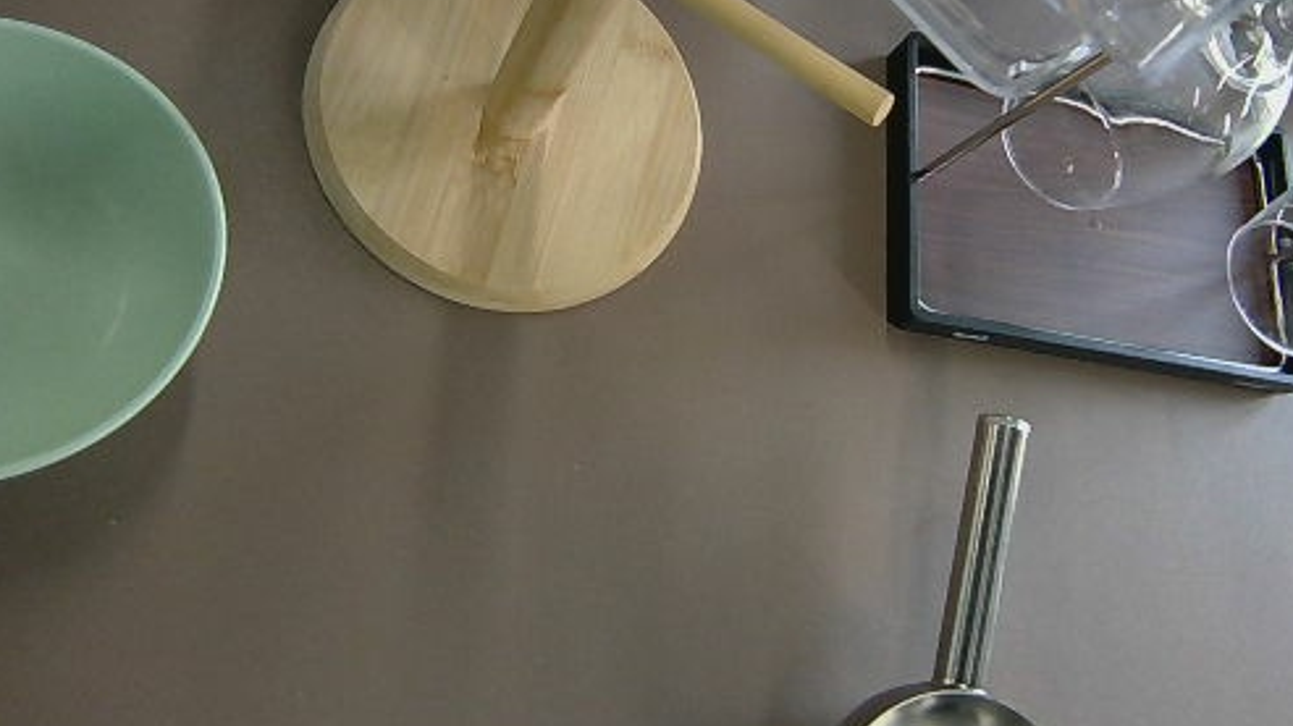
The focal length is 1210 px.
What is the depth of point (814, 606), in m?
0.44
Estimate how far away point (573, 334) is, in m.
0.44
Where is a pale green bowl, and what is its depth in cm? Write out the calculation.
Location: (45, 229)
Edge pixels: (43, 30), (43, 465)
Span in pixels = 465 − 30 = 435 px
True span ≈ 12.7 cm
Distance = focal length × true span ÷ span in pixels = 1210 × 12.7 ÷ 435 = 35.3 cm
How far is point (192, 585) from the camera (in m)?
0.37
